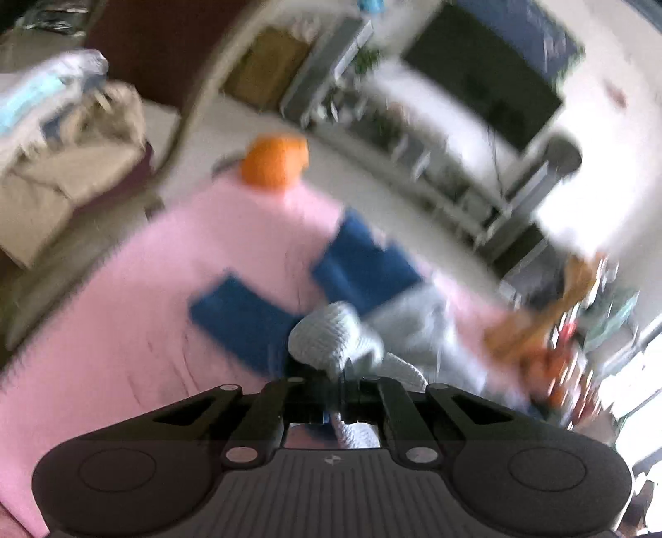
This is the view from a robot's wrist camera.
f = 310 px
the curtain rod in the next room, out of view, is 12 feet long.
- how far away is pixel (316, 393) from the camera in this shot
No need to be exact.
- 10 cm
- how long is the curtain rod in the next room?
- 12 feet
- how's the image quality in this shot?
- it's pretty blurry, with bright, washed-out light on the right side.
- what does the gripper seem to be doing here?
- handling cloth or clothing
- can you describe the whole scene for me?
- a black gripper is over a pink-covered surface with blue and light grey fabric on it, and a bright orange object sits near the far edge. behind it is a living room with a wall-mounted tv, a low stand and tall speakers. a chair with a pile of fabric is off to the left.
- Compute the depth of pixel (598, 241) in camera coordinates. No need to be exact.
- 205 cm
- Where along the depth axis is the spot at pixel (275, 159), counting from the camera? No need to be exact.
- 41 cm
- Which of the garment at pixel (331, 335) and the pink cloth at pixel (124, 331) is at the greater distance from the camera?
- The pink cloth
